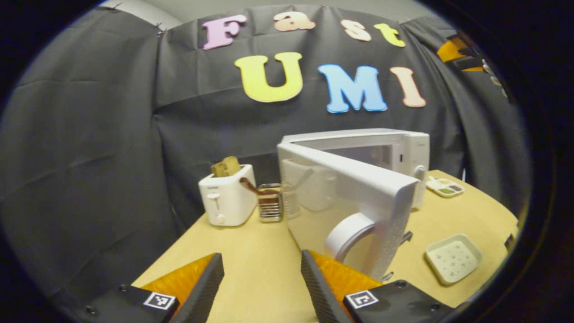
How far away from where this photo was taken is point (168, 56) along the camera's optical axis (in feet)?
2.47

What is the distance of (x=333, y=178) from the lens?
19.1cm

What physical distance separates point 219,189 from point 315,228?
1.097 ft

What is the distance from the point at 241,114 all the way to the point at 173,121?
14.60 inches

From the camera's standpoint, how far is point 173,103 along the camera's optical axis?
0.78 metres

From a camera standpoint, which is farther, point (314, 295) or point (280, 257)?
point (280, 257)

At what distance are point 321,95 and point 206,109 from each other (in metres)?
0.59

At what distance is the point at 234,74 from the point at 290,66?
1.001ft

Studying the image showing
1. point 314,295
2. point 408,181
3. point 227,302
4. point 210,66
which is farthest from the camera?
point 210,66

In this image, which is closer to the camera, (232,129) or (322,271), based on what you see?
(322,271)

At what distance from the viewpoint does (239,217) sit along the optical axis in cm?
52.4

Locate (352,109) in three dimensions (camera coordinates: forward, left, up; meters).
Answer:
(0.880, -0.354, 0.316)

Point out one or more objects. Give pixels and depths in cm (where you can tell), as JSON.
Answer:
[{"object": "pale perforated tray", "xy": [454, 258]}, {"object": "wooden table", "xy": [250, 301], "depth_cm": 22.8}, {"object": "small metal rack", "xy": [270, 203], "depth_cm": 54.9}, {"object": "white toaster", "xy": [227, 197], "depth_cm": 49.5}, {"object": "compartment dish", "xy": [445, 186]}, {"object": "white microwave", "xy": [408, 151], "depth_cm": 43.6}]

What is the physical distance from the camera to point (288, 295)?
0.24 metres

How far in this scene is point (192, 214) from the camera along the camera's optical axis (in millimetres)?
898

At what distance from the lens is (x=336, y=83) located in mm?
864

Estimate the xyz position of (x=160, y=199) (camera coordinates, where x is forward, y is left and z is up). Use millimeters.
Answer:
(734, 638, -213)

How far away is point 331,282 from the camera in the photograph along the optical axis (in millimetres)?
89
